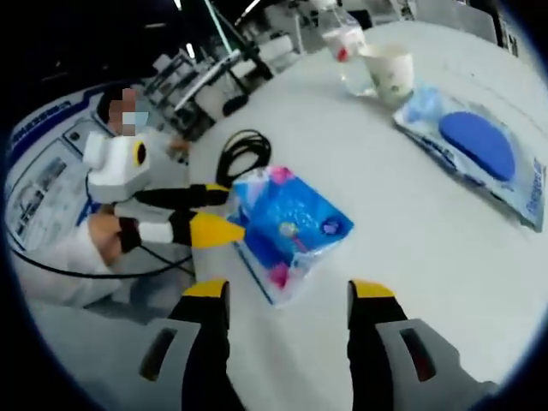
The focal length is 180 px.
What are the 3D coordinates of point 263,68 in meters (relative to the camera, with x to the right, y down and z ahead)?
(-0.082, -0.527, 0.587)

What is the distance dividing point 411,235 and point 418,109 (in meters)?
0.152

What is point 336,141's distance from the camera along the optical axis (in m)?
0.213

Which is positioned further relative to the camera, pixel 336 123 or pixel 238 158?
pixel 238 158

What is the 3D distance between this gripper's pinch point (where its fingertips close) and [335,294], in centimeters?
3.8

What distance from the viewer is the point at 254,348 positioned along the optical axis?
0.434 ft

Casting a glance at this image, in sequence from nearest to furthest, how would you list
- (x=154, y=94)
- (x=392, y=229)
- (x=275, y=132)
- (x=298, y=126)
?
(x=392, y=229) < (x=298, y=126) < (x=275, y=132) < (x=154, y=94)

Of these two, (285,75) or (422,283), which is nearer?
(422,283)

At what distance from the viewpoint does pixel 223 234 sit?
14.2cm

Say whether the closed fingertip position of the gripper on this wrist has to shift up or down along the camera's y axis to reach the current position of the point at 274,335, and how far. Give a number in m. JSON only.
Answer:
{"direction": "down", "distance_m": 0.070}

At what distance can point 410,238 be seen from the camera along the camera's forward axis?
0.392ft

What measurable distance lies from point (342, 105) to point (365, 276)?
241mm

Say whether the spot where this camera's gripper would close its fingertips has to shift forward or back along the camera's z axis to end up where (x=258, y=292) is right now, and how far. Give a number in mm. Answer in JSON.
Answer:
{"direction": "forward", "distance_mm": 38}

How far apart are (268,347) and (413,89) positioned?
33.5cm

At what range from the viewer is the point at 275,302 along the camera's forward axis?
0.151 meters

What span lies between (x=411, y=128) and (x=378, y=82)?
0.238 feet

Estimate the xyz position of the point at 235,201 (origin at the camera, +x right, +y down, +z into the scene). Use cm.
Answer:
(-5.6, 0.2, 21.0)

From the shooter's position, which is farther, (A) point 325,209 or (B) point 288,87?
(B) point 288,87

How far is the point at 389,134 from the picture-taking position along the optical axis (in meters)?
0.177

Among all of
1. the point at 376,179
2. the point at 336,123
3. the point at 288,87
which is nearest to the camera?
the point at 376,179

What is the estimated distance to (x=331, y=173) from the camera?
19.3cm

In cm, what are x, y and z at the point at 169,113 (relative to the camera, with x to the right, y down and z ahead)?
(-271.1, -205.2, 330.4)

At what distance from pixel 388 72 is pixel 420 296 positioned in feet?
0.741

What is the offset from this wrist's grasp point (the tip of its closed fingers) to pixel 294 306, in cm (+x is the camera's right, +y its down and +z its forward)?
(-0.1, 3.9, 1.3)

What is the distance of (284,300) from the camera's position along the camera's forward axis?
148 mm

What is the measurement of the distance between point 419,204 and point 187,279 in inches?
12.26

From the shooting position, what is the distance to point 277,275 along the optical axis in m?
0.160
